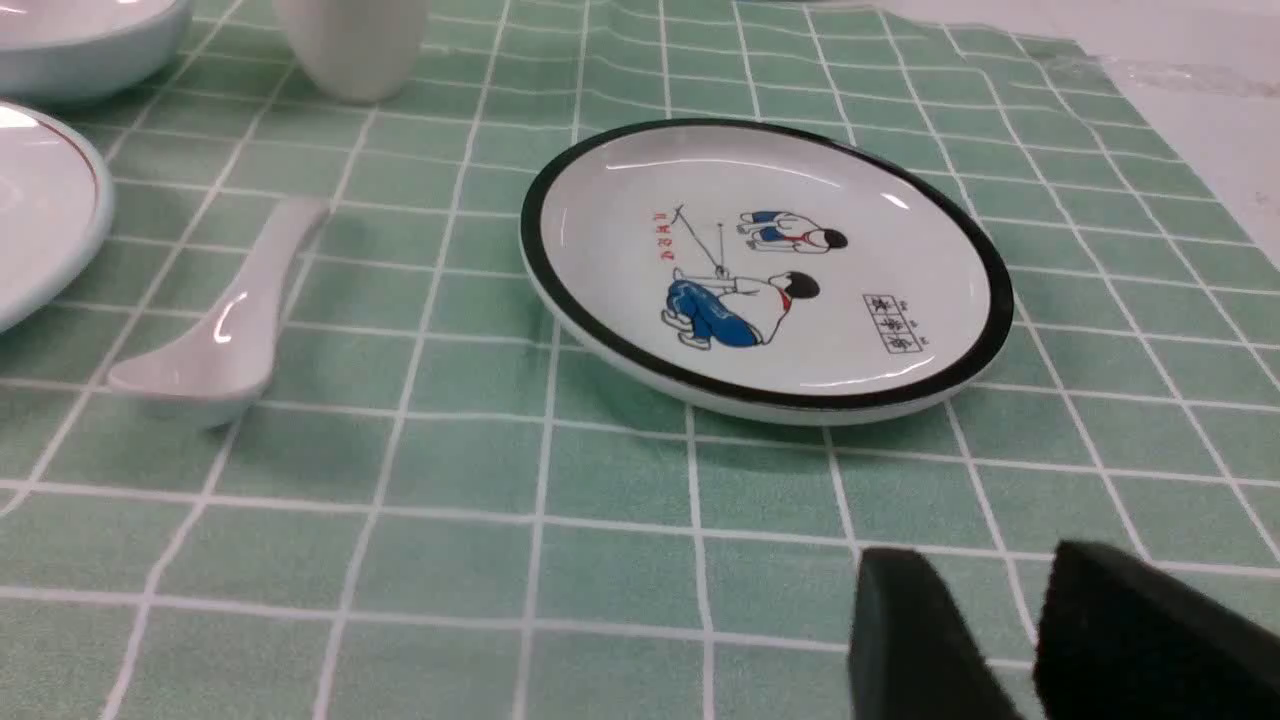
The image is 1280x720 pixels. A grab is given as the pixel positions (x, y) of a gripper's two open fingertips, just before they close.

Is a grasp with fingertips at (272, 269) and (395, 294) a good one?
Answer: No

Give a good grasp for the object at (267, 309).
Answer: [[197, 300], [322, 324]]

